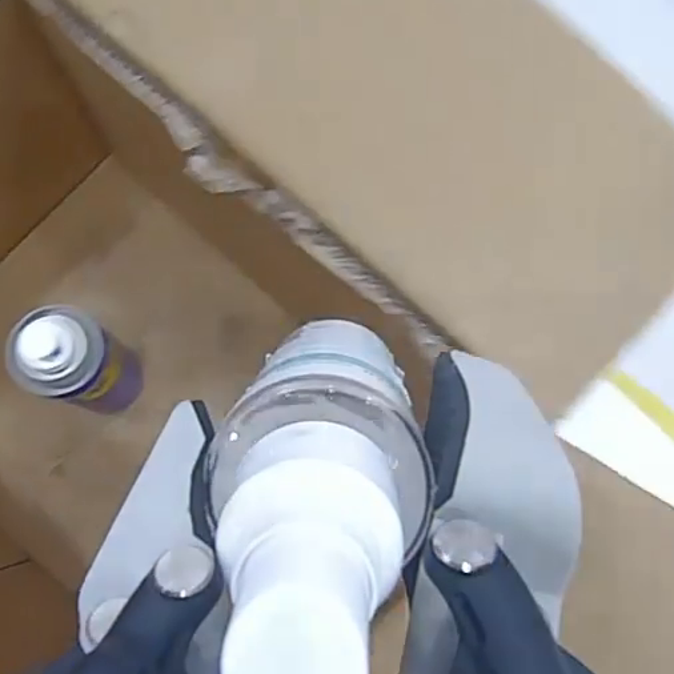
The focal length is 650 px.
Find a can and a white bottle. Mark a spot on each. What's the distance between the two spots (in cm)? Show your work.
Can: pixel (63, 356), depth: about 29.3 cm
White bottle: pixel (317, 464), depth: about 9.0 cm
Difference in the image plane: about 12.6 cm
Depth difference = 29.3 - 9.0 = 20.3 cm
Distance = sqrt(difference in the image plane^2 + depth difference^2) = sqrt(12.6^2 + 20.3^2) = 23.9 cm
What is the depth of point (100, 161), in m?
0.40
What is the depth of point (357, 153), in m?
0.25
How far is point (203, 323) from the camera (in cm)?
39.5
